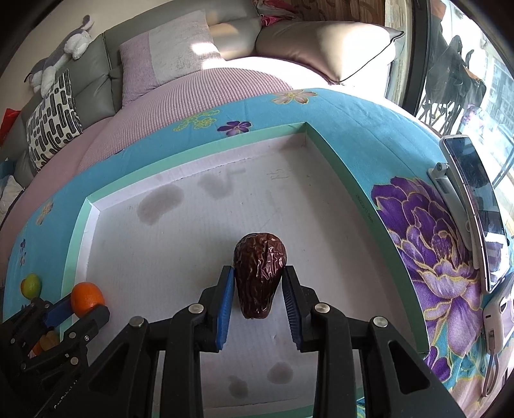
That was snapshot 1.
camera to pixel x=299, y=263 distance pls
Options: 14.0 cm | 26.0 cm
14.0 cm
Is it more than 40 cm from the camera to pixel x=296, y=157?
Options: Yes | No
No
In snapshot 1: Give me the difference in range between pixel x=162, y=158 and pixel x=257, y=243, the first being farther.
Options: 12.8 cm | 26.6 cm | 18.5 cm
12.8 cm
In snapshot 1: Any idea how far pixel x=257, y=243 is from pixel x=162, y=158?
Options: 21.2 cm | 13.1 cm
21.2 cm
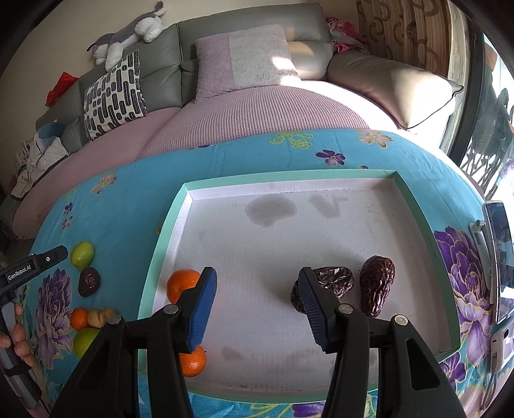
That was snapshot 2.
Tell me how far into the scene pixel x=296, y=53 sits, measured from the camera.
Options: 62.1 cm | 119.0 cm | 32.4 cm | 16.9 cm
62.1 cm
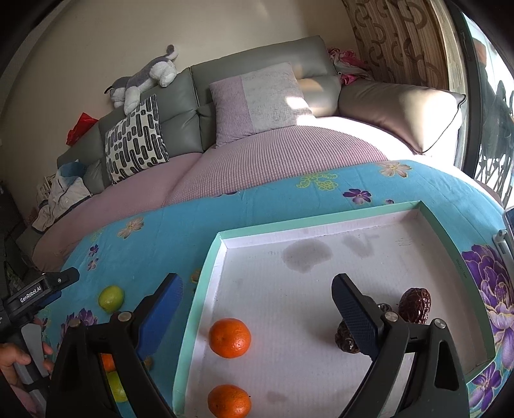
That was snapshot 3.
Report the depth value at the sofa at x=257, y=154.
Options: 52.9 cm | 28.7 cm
52.9 cm
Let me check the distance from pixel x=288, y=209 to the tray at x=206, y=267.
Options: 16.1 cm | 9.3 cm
16.1 cm
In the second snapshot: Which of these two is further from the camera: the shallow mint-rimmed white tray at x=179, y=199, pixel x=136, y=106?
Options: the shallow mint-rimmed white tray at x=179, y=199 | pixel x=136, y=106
pixel x=136, y=106
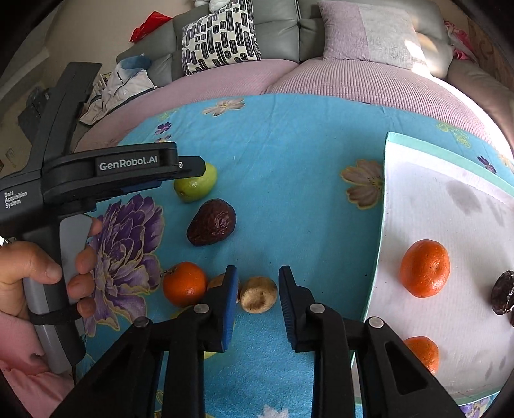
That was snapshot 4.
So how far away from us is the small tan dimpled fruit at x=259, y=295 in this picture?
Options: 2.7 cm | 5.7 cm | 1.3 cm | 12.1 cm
12.1 cm
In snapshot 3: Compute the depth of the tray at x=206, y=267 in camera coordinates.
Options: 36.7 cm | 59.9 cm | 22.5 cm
22.5 cm
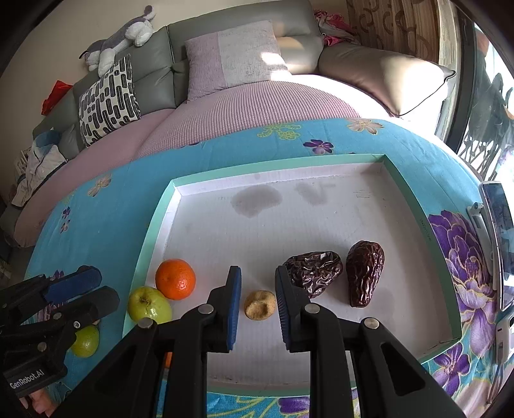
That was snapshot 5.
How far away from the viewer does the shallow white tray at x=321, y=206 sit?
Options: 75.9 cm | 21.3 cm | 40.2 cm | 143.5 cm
21.3 cm
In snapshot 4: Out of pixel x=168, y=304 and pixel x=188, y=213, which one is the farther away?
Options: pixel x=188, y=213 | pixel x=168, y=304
pixel x=188, y=213
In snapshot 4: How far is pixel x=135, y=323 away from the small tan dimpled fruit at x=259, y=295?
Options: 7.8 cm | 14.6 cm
7.8 cm
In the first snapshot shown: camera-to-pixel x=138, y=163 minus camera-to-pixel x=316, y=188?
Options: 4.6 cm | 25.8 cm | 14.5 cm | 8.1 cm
8.1 cm
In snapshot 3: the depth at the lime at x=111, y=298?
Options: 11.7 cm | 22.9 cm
22.9 cm
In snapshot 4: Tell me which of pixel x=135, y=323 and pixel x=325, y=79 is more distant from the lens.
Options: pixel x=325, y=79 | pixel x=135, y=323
pixel x=325, y=79
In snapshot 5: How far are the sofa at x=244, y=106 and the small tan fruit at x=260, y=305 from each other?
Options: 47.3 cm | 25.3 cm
47.3 cm
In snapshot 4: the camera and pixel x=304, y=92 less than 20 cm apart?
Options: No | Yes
No
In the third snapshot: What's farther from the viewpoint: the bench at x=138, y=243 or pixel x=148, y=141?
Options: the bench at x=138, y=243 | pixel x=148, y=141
pixel x=148, y=141
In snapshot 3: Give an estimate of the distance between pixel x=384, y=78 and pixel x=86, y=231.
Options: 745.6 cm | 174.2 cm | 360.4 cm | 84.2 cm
174.2 cm
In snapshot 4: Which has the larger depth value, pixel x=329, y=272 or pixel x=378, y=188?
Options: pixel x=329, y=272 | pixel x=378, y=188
pixel x=378, y=188
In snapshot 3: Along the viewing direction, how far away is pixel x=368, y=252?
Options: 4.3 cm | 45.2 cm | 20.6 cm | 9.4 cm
20.6 cm
